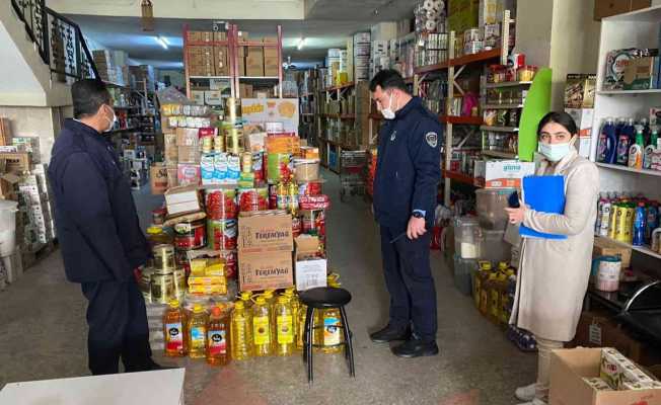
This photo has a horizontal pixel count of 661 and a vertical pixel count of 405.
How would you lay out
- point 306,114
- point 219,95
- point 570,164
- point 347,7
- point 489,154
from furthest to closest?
point 306,114 → point 347,7 → point 219,95 → point 489,154 → point 570,164

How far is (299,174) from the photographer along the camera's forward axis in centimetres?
401

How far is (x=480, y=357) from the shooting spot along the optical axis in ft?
10.7

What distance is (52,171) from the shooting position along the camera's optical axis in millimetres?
2453

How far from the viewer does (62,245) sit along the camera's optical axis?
8.24 feet

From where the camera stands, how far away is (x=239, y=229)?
344cm

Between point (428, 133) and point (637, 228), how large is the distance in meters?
1.45

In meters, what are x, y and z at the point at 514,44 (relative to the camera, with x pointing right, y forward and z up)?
(1.67, 4.67, 1.44)

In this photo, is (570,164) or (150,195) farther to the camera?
(150,195)

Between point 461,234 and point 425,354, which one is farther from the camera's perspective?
point 461,234

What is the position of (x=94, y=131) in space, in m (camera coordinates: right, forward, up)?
(-1.17, 2.55, 0.36)

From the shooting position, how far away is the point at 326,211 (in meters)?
8.09

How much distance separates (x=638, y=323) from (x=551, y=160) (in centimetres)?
90

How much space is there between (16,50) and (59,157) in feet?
11.2

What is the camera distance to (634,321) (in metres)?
2.53

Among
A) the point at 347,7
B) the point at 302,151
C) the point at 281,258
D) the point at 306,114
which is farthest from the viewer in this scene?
the point at 306,114

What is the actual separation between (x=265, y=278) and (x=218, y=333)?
1.65 ft

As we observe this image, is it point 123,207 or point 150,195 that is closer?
point 123,207

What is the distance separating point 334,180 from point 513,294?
26.2ft

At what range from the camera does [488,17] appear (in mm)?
5062

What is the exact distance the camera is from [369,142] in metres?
9.05

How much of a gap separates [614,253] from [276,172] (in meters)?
2.38

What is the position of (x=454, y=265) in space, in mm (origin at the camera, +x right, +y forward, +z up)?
(1104, 4562, -564)
